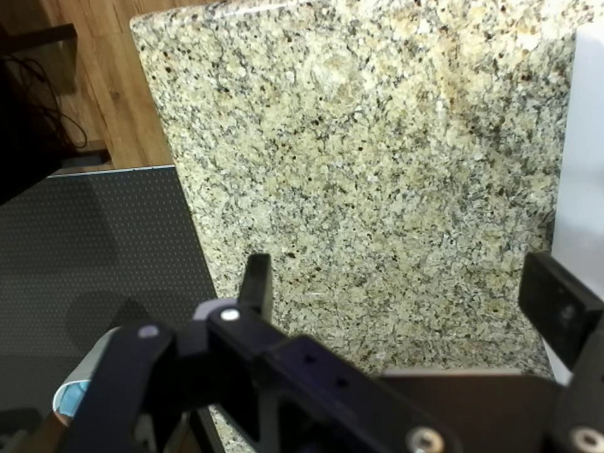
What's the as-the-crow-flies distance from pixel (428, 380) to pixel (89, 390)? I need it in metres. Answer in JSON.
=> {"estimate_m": 0.07}
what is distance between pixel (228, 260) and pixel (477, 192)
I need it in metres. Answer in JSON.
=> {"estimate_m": 0.34}
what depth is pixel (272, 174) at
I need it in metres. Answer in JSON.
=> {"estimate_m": 0.57}
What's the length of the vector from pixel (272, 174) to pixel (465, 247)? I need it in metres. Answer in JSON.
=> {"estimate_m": 0.26}
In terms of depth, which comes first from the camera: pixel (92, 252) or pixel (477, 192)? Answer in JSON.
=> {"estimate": "pixel (477, 192)"}
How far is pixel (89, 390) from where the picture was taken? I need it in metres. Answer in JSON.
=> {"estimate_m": 0.09}
